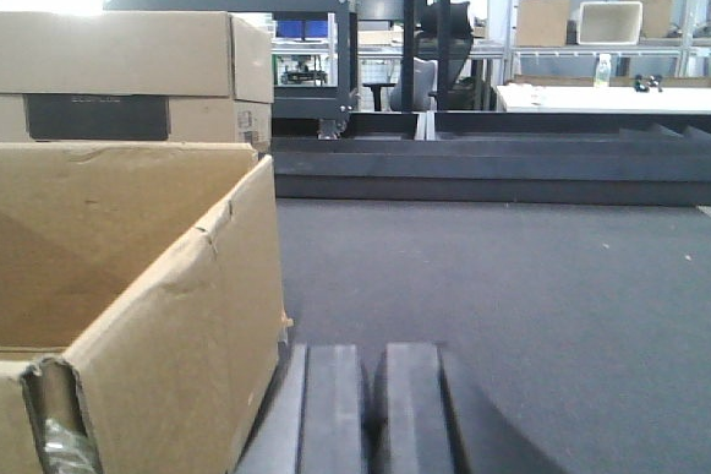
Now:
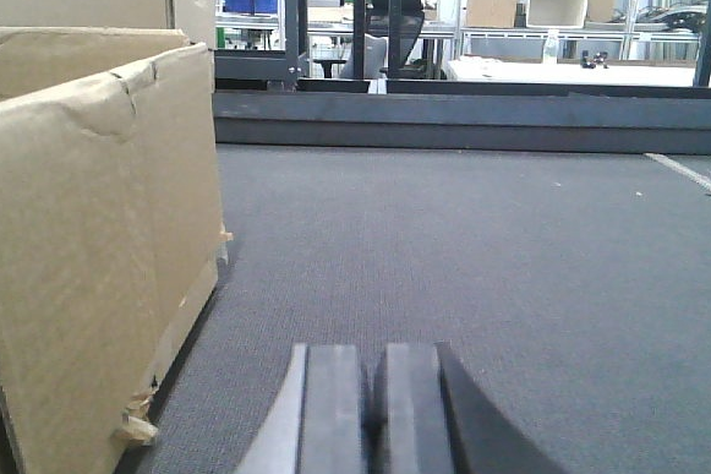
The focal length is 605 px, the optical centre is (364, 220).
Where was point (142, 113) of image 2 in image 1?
[221, 252]
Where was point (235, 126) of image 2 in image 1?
[291, 182]
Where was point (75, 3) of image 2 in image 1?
[145, 71]
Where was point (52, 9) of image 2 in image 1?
[124, 77]
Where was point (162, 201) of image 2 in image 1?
[235, 319]
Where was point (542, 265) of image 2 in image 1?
[588, 345]
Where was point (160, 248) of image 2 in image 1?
[234, 361]
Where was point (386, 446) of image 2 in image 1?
on the gripper
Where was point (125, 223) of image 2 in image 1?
[207, 356]
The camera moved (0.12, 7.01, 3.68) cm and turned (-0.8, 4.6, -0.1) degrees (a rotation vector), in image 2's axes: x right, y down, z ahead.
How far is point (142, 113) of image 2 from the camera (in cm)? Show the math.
In image 1: (221, 252)
Lens distortion: small
With the camera's turn undone = (221, 252) rotated by (0.8, -4.6, 0.1) degrees = (169, 244)
Parallax in y = 244 - 113 = 131 px
Pixels from centre = 244 - 220 = 24 px
Depth = (focal length · move down - pixels from centre · move ahead) / parallax = (605 · 7.01 - 24 · 3.68) / 131 = (4241.05 - 88.32) / 131 = 4152.73 / 131 = 31.7 cm
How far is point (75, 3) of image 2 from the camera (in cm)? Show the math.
In image 1: (145, 71)
Lens distortion: small
With the camera's turn undone = (145, 71) rotated by (0.8, -4.6, 0.1) degrees = (88, 56)
Parallax in y = 56 - 3 = 53 px
Pixels from centre = 56 - 220 = -164 px
Depth = (focal length · move down - pixels from centre · move ahead) / parallax = (605 · 7.01 - (-164) · 3.68) / 53 = (4241.05 - (-603.52)) / 53 = 4844.57 / 53 = 91.4 cm
